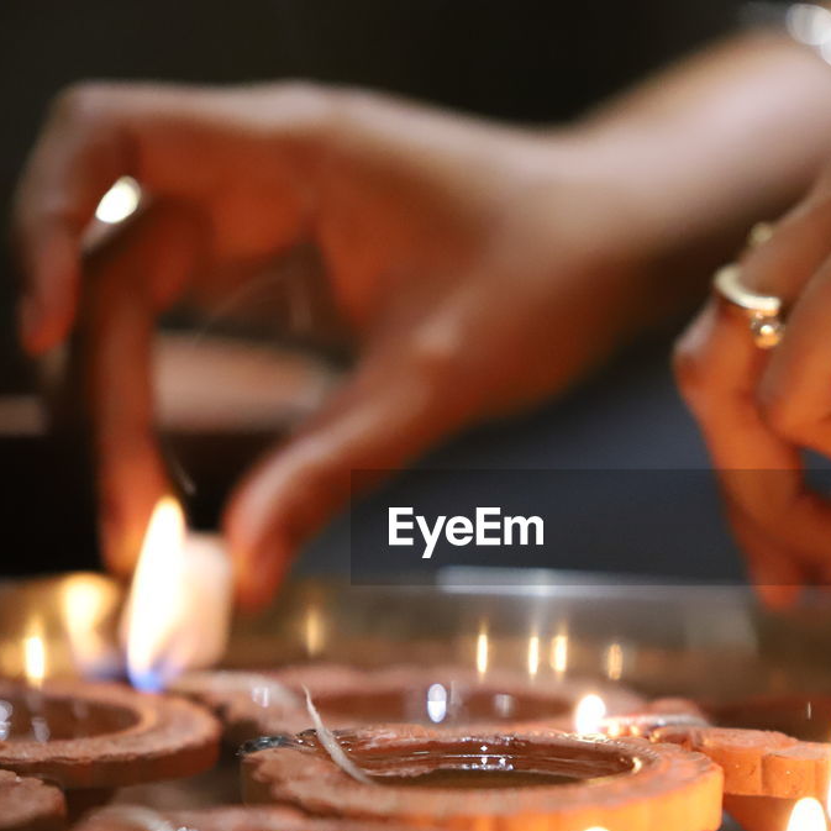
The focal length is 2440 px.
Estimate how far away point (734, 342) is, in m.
0.393
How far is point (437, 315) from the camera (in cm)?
49.3
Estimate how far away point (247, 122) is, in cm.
47.0
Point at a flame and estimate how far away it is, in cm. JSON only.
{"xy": [175, 601], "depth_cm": 39.3}
